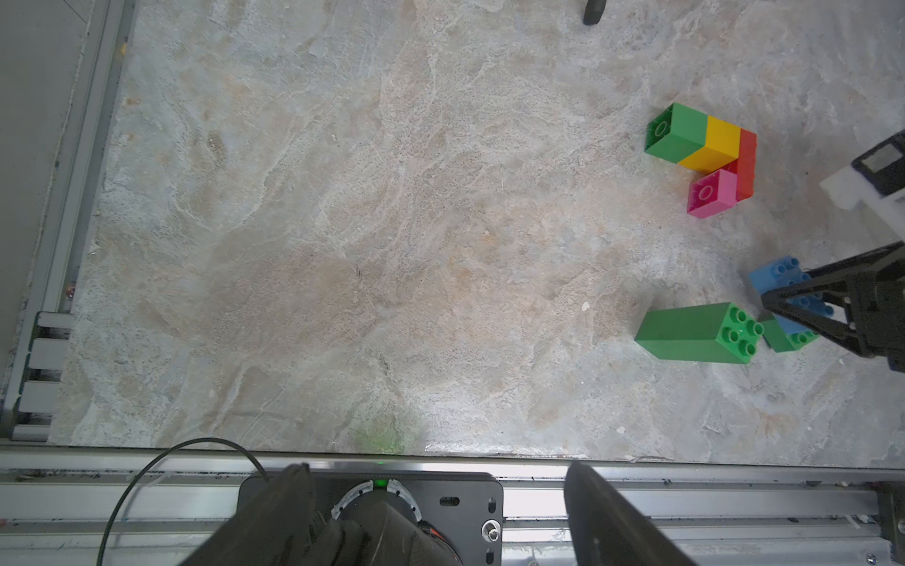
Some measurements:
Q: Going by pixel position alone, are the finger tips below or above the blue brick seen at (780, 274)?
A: below
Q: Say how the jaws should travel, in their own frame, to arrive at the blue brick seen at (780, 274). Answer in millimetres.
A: right: 330, down: 30, forward: 218
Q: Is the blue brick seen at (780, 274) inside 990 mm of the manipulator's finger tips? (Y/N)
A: Y
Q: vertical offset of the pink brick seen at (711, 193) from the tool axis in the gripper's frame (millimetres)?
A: up: 35
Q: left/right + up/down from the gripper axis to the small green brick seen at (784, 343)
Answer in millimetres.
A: right: 336, down: 87
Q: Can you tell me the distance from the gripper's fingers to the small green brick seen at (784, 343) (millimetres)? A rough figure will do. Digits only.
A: 397
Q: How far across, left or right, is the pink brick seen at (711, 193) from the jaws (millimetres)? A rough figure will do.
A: right: 264
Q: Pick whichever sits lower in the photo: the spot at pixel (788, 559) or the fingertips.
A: the spot at pixel (788, 559)
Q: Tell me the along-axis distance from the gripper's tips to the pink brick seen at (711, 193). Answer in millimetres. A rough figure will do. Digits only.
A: 252
